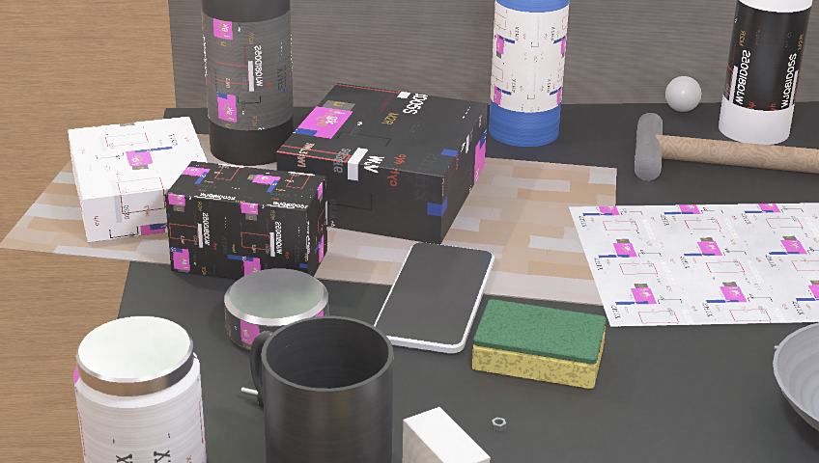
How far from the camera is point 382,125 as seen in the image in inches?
50.72

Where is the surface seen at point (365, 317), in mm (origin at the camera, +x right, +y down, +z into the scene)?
(-37, 73, 1128)

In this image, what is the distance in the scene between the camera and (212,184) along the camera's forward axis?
1163 millimetres

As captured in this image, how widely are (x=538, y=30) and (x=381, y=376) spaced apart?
0.577 metres

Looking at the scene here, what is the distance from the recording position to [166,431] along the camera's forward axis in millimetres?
891

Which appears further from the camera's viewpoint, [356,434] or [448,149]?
[448,149]

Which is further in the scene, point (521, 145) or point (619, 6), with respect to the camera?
point (619, 6)

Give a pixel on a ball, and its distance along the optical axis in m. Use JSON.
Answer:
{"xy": [683, 94], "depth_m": 1.481}

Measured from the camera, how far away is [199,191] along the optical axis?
1.152 m

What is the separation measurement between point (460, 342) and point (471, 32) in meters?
0.685

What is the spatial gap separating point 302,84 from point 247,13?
1.341 ft

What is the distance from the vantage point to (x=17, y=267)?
2648mm

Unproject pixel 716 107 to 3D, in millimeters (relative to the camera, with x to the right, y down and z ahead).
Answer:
(348, -141, 1519)

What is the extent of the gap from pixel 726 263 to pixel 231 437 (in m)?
0.492

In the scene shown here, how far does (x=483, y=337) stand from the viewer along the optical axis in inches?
41.41

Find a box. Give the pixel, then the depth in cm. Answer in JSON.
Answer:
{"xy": [390, 159], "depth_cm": 122.5}

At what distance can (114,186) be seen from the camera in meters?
1.225

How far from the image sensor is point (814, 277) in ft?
3.922

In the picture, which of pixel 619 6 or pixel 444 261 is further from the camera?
pixel 619 6
